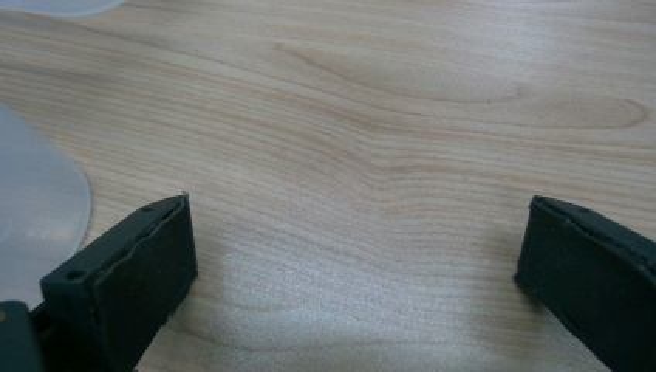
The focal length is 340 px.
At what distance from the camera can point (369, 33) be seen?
0.142 m

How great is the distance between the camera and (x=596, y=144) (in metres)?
0.116

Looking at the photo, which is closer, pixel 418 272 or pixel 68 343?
pixel 68 343

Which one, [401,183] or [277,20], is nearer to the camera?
[401,183]

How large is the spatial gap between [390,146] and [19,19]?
6.64 inches

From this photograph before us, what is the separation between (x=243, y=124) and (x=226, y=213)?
34mm

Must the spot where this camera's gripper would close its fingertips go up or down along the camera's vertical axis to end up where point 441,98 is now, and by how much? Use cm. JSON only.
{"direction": "up", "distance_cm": 3.9}

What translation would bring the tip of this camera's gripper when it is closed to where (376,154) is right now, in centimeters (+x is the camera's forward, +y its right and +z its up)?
(0.2, 0.8, 1.7)

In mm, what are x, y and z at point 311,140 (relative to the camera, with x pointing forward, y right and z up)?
(116, -5, 16)

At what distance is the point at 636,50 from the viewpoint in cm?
13.8

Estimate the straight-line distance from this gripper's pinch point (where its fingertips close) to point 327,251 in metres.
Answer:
0.021

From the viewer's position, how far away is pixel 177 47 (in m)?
0.138

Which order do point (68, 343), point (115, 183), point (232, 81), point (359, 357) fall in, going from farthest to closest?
point (232, 81)
point (115, 183)
point (359, 357)
point (68, 343)

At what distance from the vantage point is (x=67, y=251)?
0.098 m

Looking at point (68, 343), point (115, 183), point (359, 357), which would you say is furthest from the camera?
point (115, 183)

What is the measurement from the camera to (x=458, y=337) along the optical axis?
8.8 centimetres

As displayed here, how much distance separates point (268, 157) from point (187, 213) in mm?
40

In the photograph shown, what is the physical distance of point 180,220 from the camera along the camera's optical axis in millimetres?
75

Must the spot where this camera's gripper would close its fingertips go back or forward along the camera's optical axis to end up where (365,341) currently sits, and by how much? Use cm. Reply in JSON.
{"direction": "back", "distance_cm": 2.5}

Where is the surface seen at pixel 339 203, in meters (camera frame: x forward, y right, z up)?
(0.105, 0.004, -0.006)

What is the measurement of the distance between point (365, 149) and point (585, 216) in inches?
2.51

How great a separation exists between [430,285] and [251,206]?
0.058 m

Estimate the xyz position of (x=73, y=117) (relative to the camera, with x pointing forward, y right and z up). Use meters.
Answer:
(0.121, -0.092, 0.025)

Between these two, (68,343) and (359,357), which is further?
(359,357)

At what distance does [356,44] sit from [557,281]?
110 millimetres

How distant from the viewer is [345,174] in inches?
4.34

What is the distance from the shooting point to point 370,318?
0.295ft
